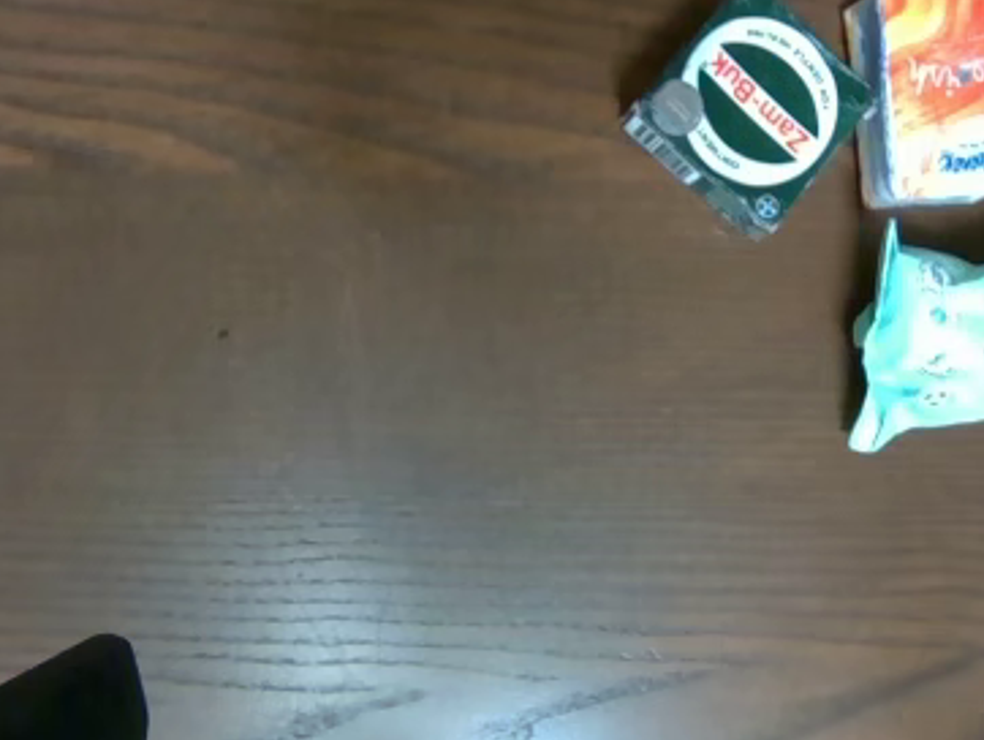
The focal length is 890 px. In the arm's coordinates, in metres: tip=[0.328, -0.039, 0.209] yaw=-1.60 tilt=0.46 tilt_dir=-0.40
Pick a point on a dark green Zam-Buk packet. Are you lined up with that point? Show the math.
Dark green Zam-Buk packet: at (757, 104)
Where the gripper would land: (447, 456)
Gap right in the image ≈ 0.102 m
Gap up in the image ≈ 0.121 m
Image right, in the arm's axes = (cos(yaw), sin(yaw)) = (cos(-1.60), sin(-1.60)) = (-0.029, -1.000)
Image up, in the arm's axes = (-sin(yaw), cos(yaw)) = (1.000, -0.029)
Move = gap right × image right + gap up × image up = 0.102 × (-0.029, -1.000) + 0.121 × (1.000, -0.029) = (0.118, -0.106) m
Goal = tip + move = (0.328, -0.039) + (0.118, -0.106) = (0.446, -0.145) m
Distance to move = √(0.118² + (-0.106)²) = 0.159 m
Lined up (within 0.02 m)? 0.159 ≥ 0.02, so no
